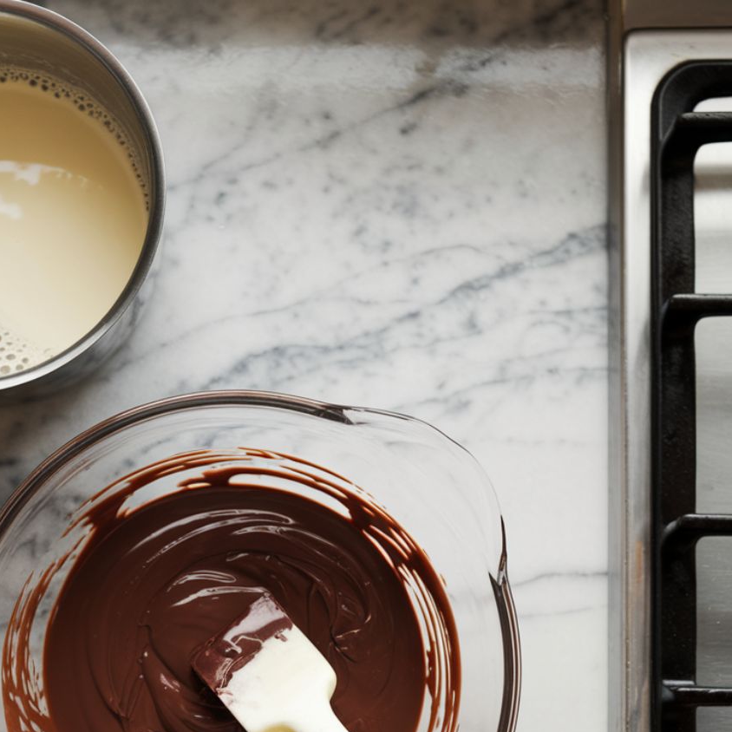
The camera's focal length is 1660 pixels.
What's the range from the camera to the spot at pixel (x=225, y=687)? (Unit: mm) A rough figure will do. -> 642 millimetres
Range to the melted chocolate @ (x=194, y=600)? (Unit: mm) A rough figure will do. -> 666 millimetres
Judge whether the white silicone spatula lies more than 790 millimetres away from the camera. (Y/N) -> N
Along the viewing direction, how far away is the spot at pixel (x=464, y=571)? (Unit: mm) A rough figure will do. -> 667 millimetres
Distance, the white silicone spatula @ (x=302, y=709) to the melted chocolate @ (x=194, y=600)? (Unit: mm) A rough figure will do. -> 67 millimetres
